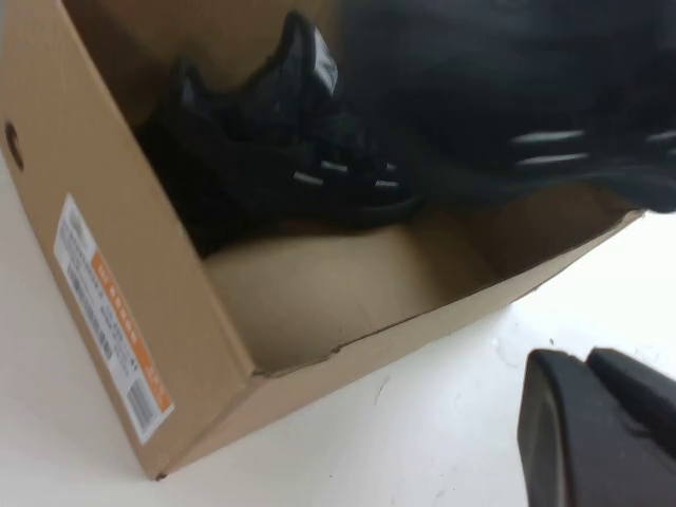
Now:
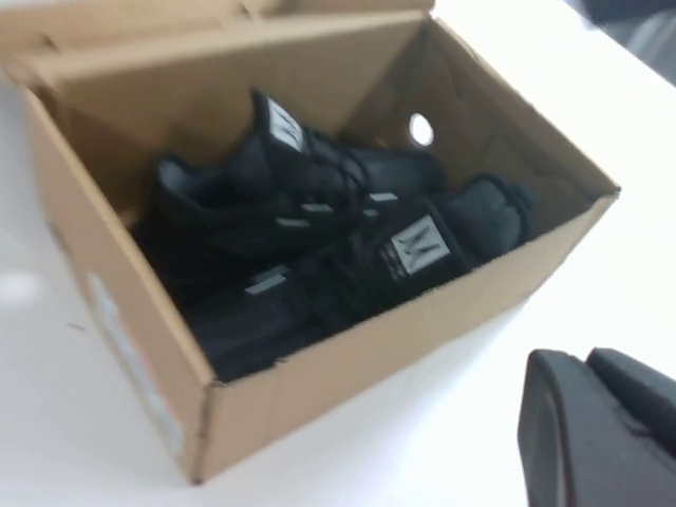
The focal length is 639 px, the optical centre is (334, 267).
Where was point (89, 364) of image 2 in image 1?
out of view
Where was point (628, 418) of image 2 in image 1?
on the gripper
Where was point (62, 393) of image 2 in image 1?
out of view
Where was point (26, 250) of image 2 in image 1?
out of view
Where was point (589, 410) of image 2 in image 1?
on the gripper
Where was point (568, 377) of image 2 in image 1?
on the gripper
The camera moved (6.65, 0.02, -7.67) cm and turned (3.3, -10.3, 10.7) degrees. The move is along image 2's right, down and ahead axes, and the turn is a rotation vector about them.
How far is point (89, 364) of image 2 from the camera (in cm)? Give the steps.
In image 1: out of view, so can't triangulate
Depth ≈ 41.3 cm
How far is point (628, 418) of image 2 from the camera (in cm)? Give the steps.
In image 1: it moves with the camera, so can't triangulate
Depth ≈ 8.5 cm
